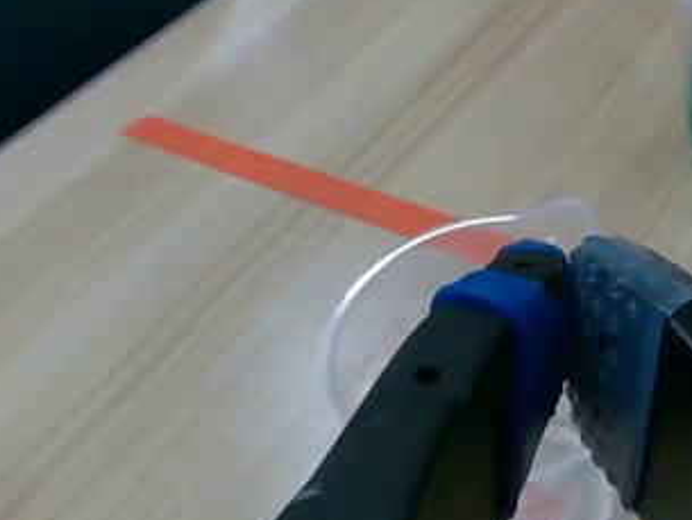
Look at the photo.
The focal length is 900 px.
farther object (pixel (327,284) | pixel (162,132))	Pixel (162,132).
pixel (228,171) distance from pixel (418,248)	127 millimetres.
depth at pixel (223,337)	388 millimetres.
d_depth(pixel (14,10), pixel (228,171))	141 millimetres.
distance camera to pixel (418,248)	392 millimetres.
